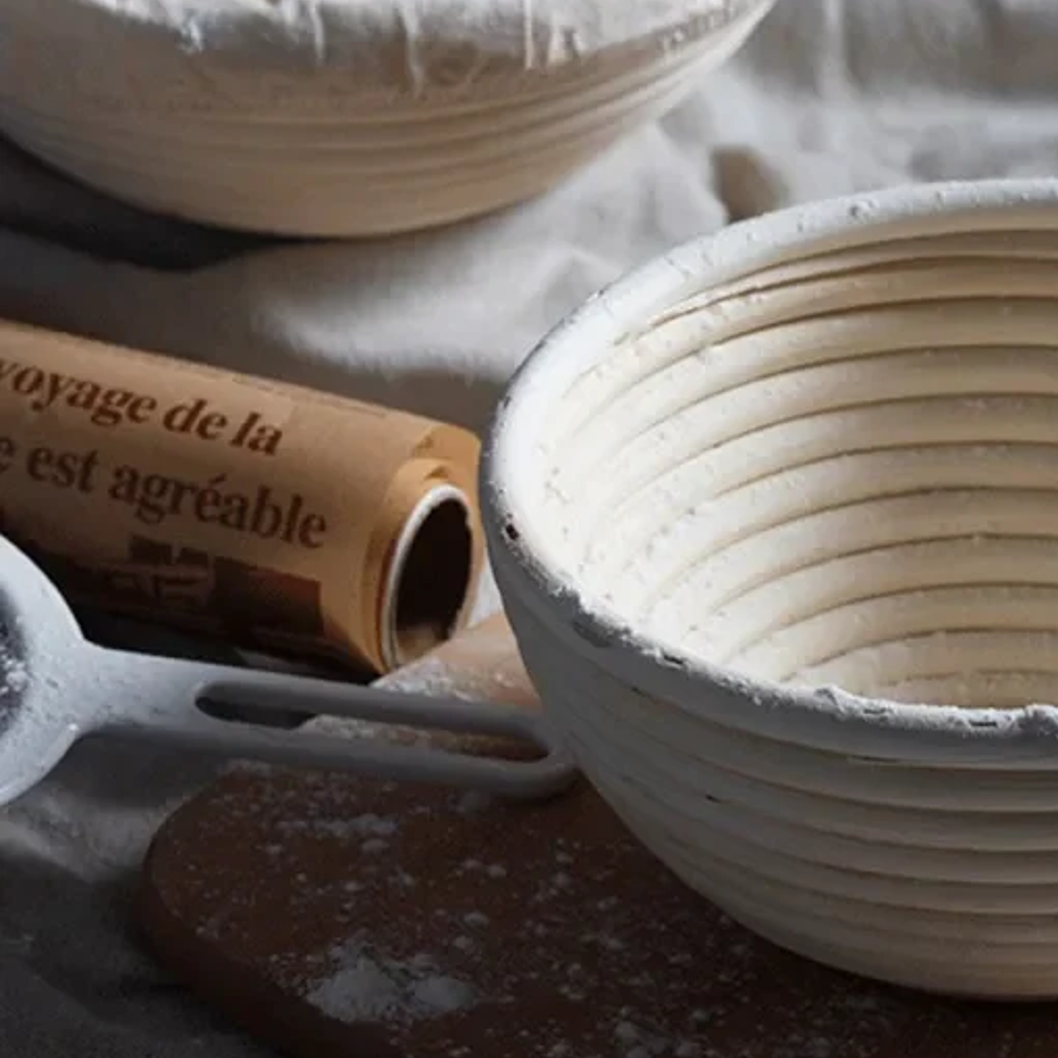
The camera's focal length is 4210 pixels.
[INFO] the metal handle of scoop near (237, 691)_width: 16mm.
